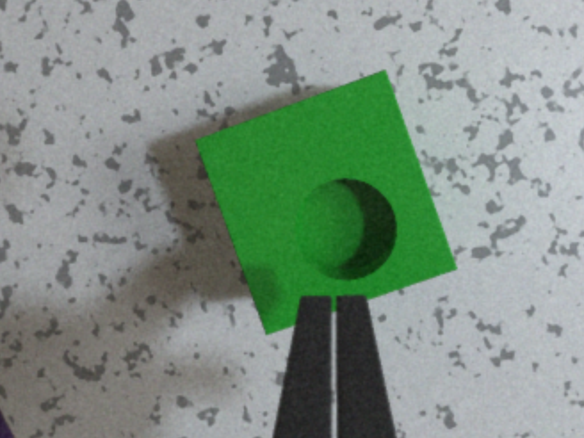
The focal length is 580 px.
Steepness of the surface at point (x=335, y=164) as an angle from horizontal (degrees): 0
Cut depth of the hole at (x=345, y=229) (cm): 1.6
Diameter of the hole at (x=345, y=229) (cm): 3.0
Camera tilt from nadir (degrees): 11
